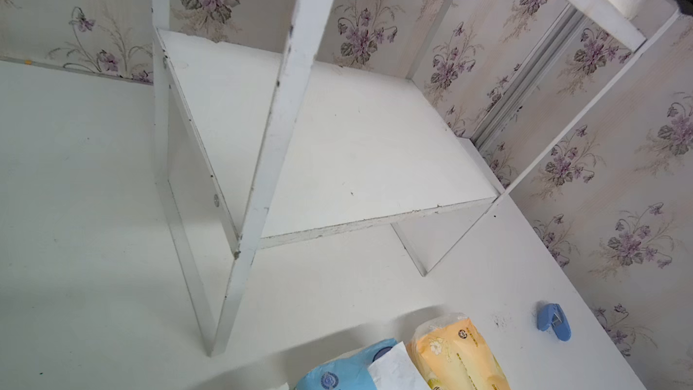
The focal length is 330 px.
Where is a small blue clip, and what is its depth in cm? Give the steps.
Pixel: (550, 316)
Edges: (538, 312), (570, 327)
Span in pixels = √((570 - 538)² + (327 - 312)²) = 35 px
Real span ≈ 5.7 cm
Depth = focal length × real span / span in pixels = 330 × 5.7 / 35 = 53.7 cm
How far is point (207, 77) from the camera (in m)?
0.251
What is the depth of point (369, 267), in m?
0.440
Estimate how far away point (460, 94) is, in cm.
77.1
